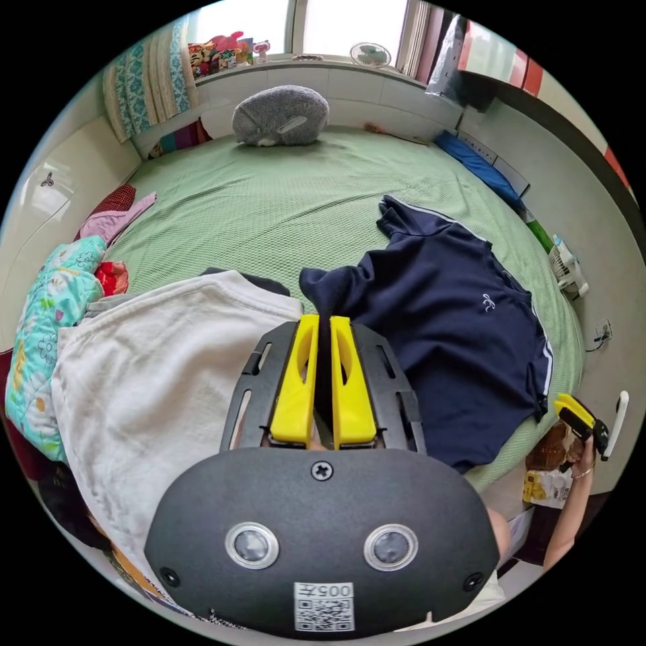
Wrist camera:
From where the camera is, is the point at (x=340, y=183) the more distant one compared to the point at (x=366, y=218)? Yes.
Which has the lower depth value, the point at (x=242, y=268) or the point at (x=223, y=288)? point at (x=223, y=288)
Tell me how far it is between the point at (x=366, y=218) and the point at (x=267, y=443). Use inches. Digits only. 17.1
the point at (x=267, y=443) or the point at (x=188, y=411) nearer to camera point at (x=267, y=443)
Is the point at (x=363, y=182) more distant from the camera than 9 inches? Yes.
Straight-line distance, the point at (x=340, y=183) to the point at (x=223, y=288)? Use inches. Digits only. 19.0
